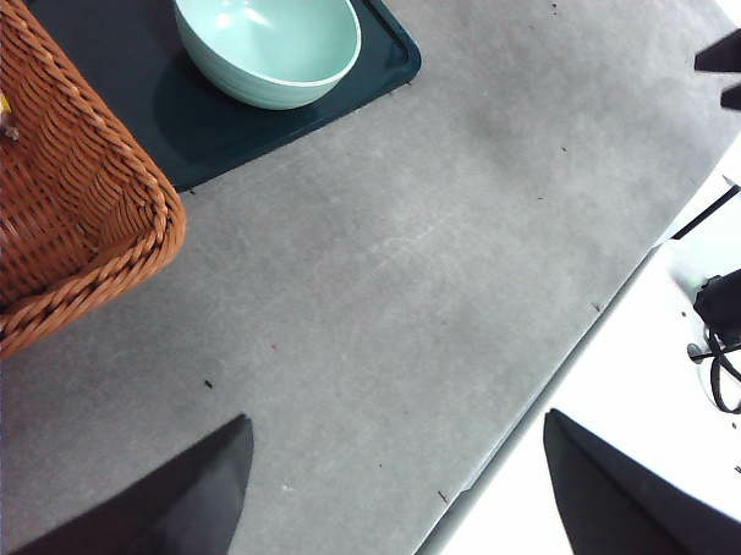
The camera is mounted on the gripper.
Operator: the move, not forward, that aims the claw at the basket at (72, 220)?
(A) 7 in to the right; 0 in up
(B) 7 in to the left; 0 in up
Robot: B
Operator: Tell the distance of the fingers tips to the bowl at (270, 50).
(A) 10 in
(B) 15 in
Robot: B
Operator: How far ahead of the fingertips is the basket, measured along the gripper's pointing direction?
(A) 8 in
(B) 20 in
(C) 12 in
Robot: A
